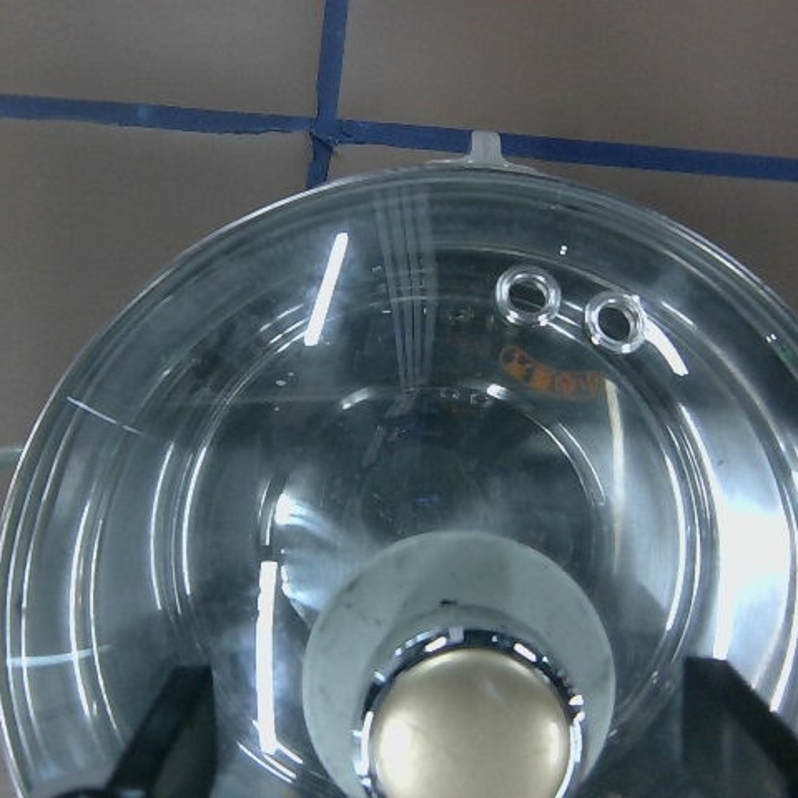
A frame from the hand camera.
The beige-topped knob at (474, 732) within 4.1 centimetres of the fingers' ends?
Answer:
yes
